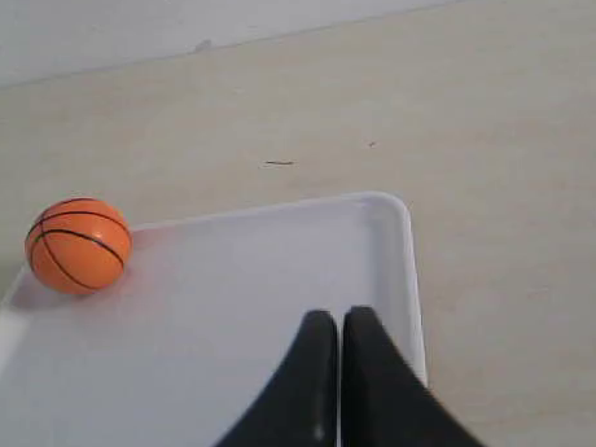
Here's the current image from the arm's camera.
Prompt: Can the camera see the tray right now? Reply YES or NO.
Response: YES

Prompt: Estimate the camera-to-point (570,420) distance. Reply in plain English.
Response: I'd estimate 27.6 cm.

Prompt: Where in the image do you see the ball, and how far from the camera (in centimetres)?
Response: (79,245), 38.3 cm

